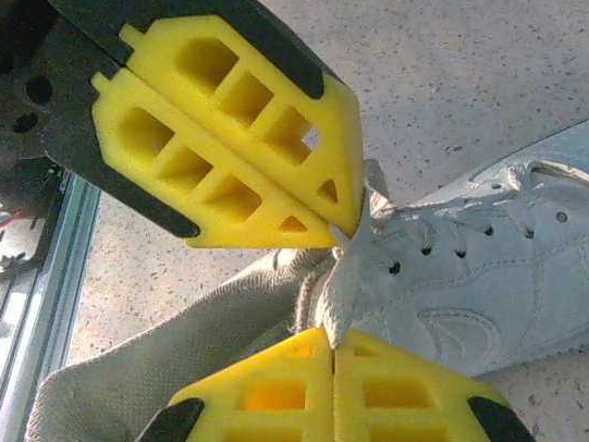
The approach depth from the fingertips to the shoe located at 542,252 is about 5.1 cm.
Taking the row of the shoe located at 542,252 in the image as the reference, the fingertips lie below it.
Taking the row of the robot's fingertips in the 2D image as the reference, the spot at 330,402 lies below it.
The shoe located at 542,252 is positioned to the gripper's right.
